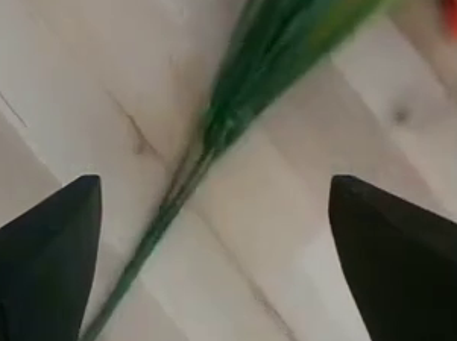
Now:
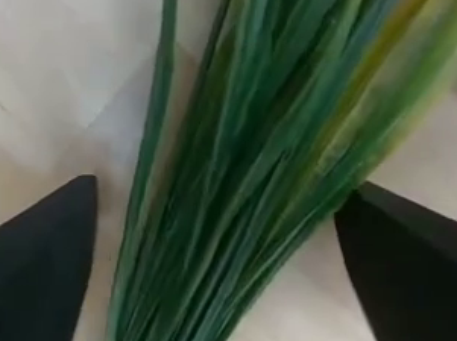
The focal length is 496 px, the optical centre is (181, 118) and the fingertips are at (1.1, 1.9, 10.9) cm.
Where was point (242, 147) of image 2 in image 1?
[289, 23]
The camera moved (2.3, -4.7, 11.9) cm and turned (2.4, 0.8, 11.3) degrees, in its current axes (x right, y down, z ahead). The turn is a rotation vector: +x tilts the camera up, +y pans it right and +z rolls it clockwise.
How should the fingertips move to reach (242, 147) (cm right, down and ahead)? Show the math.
Match in image 1: (289, 23)
Lens distortion: small
Corrected for the turn = (289, 23) rotated by (-2.4, -0.8, -11.3) degrees = (263, 26)
Parallax in y = 26 - 147 = -121 px
Pixels from centre = 26 - 118 = -92 px
Depth = (focal length * move down - pixels from centre * move ahead) / parallax = (496 * (-4.7) - (-92) * 11.9) / (-121) = (-2331.2 - (-1094.8)) / (-121) = -1236.4 / (-121) = 10.2 cm
Right of the camera = (x - centre x) * depth / focal length = (242 - 181) * 10.2 / 496 = 1.3 cm
Down from the camera = (y - centre y) * depth / focal length = (147 - 118) * 10.2 / 496 = 0.6 cm
Offset = (right, down, depth) - fingertips = (1.3, 0.6, 10.2) - (1.1, 1.9, 10.9) = (0.2, -1.3, -0.7) cm
If I closed now, would that point be between the fingertips? maybe
